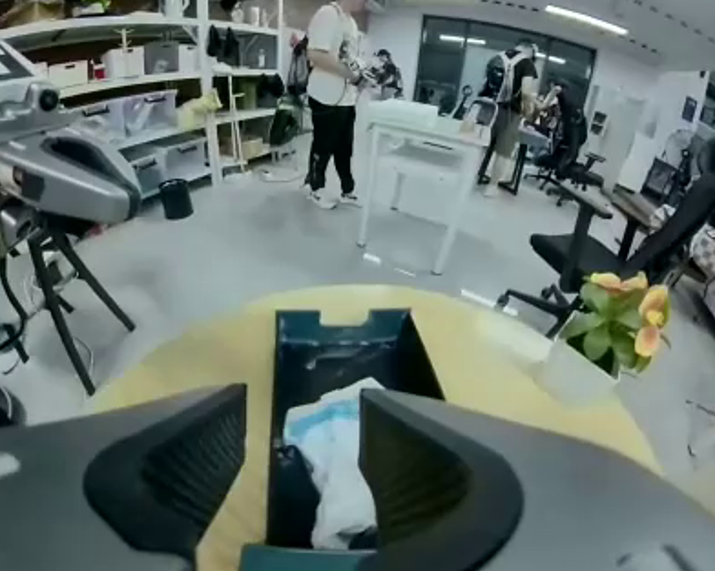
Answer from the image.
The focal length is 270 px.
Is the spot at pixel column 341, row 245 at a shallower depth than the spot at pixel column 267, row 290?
No.
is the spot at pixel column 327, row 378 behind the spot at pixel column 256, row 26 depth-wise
No.
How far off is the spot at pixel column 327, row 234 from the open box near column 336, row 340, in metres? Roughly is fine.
Straight line: 1.6 m.
